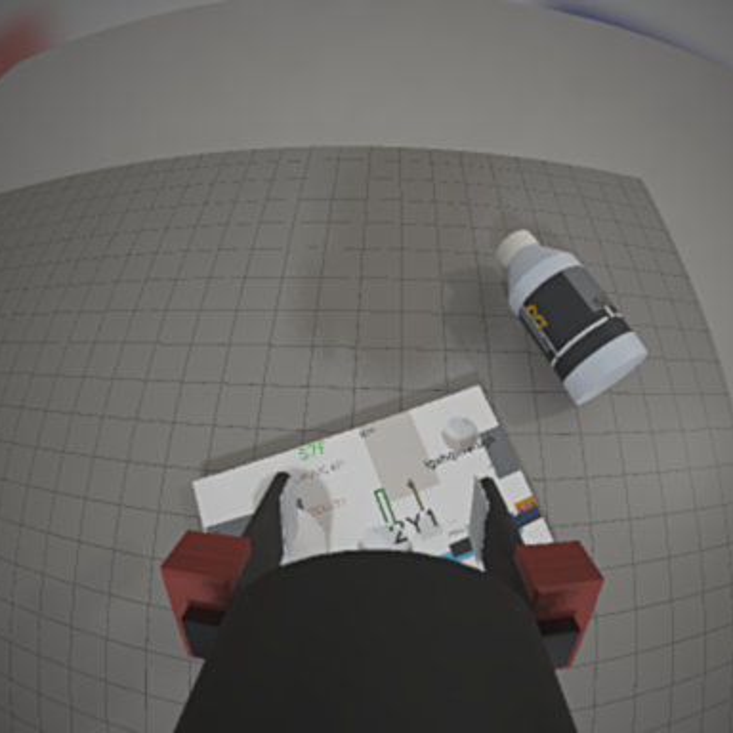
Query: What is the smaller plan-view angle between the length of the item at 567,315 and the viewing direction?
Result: Approx. 23°
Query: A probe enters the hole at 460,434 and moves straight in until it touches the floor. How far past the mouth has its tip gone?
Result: Approx. 1 centimeter
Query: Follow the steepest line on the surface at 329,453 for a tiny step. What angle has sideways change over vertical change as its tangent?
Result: Approx. 90°
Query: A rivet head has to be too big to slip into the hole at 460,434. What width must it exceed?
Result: Approx. 2 centimeters
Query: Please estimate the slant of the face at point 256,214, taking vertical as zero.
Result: Approx. 90°
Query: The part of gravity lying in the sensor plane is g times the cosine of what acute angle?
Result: Approx. 63°
